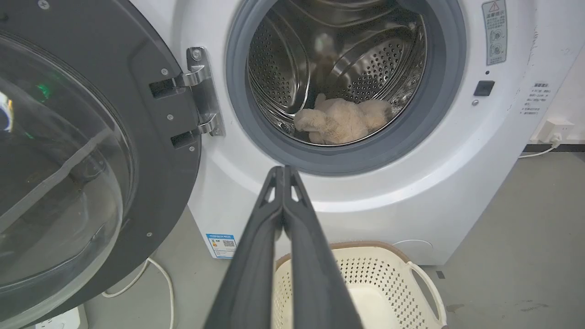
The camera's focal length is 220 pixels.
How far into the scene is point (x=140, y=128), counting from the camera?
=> About 28cm.
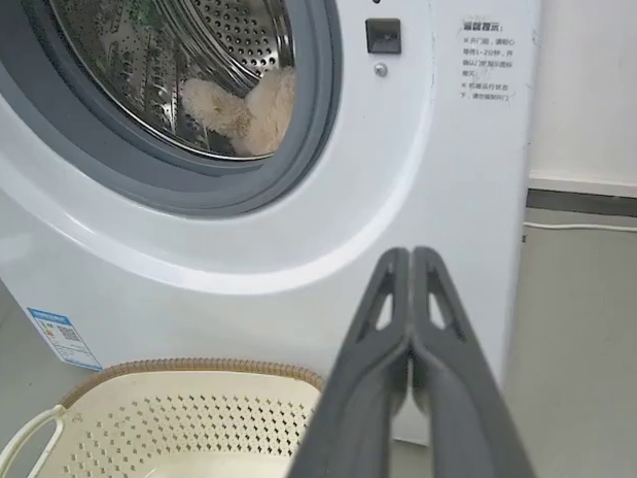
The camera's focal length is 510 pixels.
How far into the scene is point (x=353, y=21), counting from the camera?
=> About 32cm.
